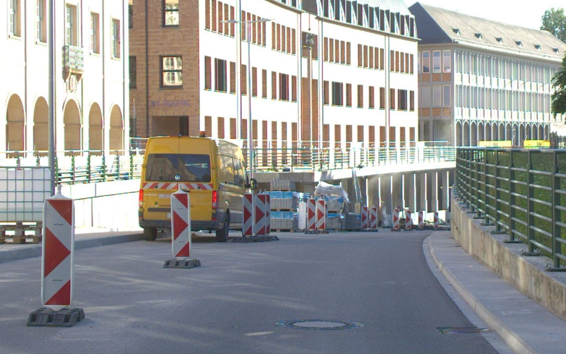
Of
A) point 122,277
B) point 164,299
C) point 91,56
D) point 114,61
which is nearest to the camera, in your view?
point 164,299

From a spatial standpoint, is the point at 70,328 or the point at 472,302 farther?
the point at 472,302

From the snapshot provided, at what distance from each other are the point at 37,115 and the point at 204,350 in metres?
48.2

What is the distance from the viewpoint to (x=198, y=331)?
1242cm

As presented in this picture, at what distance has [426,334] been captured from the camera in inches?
484

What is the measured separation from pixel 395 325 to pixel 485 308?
6.04ft

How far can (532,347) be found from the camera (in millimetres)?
10832

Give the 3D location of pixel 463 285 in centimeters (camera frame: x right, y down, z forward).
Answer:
(242, 144, 1808)

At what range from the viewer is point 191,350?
11.1 metres

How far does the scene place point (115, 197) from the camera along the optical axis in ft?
172

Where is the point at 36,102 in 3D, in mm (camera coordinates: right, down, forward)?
(-10580, -3166, 58025)

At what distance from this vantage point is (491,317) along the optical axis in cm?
1377

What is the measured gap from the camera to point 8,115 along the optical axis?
54.9 m

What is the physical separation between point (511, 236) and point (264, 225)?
46.6 ft

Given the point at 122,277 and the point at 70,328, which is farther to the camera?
the point at 122,277

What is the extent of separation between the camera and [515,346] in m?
11.6

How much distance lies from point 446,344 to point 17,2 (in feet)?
152

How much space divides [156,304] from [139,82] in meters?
58.1

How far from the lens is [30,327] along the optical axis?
12540mm

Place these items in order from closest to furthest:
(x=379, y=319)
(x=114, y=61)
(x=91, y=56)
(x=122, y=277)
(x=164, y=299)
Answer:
1. (x=379, y=319)
2. (x=164, y=299)
3. (x=122, y=277)
4. (x=91, y=56)
5. (x=114, y=61)

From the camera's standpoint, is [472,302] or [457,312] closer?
[457,312]

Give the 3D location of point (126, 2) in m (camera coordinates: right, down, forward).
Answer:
(-8.15, -9.02, 70.44)

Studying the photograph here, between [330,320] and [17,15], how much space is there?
44.3m
